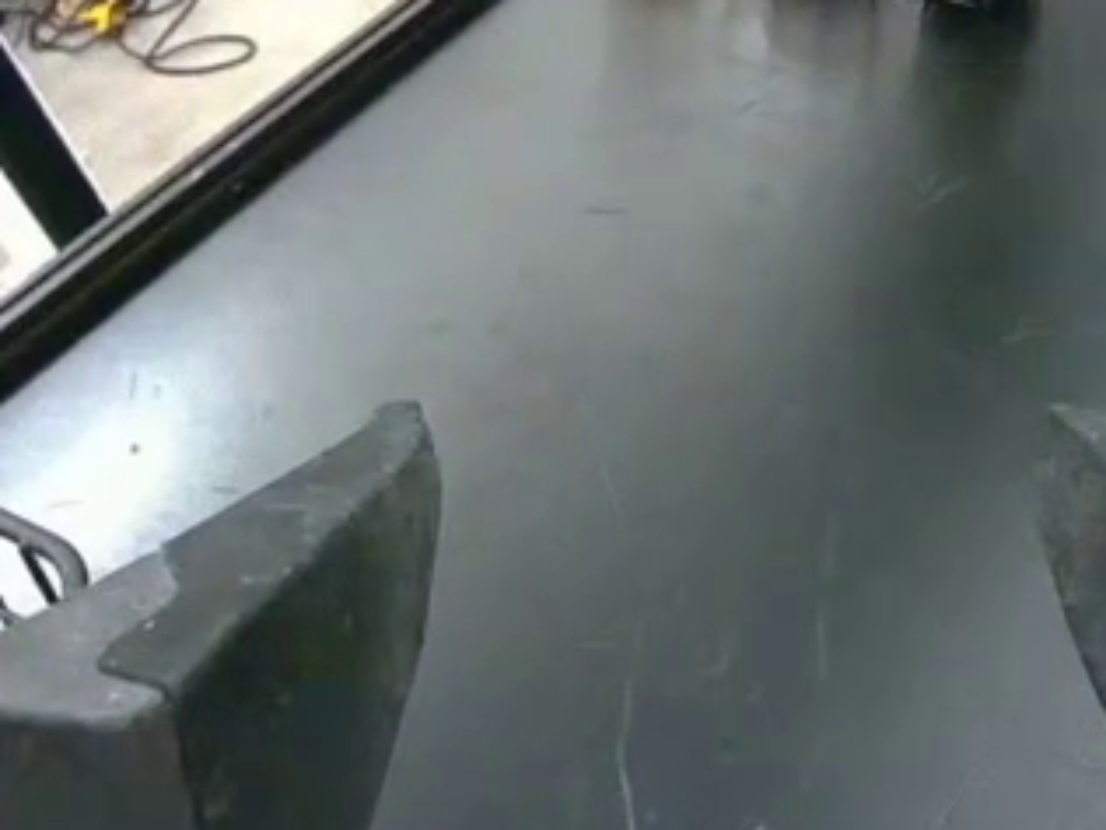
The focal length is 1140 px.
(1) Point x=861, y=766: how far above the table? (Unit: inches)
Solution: 0
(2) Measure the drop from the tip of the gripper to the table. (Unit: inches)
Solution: 8
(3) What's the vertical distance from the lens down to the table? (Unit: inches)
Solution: 12
